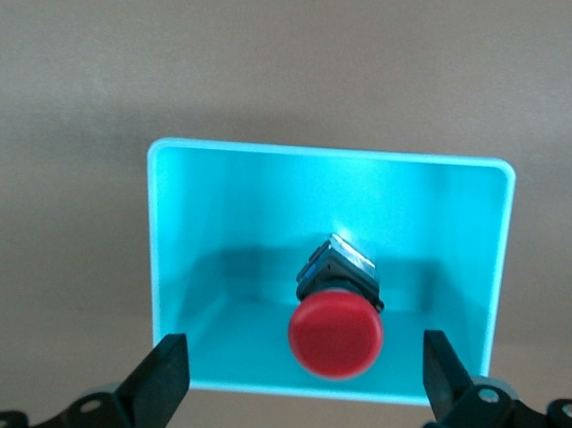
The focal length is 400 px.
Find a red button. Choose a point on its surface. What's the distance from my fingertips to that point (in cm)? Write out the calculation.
Where the fingertips would meet: pixel (307, 341), depth ~ 16.4 cm
Red button: pixel (335, 327), depth ~ 15.6 cm
Ahead = object depth - fingertip depth = 15.6 - 16.4 = -0.8 cm
Right of the fingertips ~ 1.1 cm
Down from the fingertips ~ -0.9 cm
Total distance = sqrt(ahead**2 + right**2 + down**2) = sqrt((-0.8)**2 + 1.1**2 + (-0.9)**2) = 1.6 cm
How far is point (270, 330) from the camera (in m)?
0.213
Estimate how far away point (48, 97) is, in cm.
22.4
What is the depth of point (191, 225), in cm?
19.0
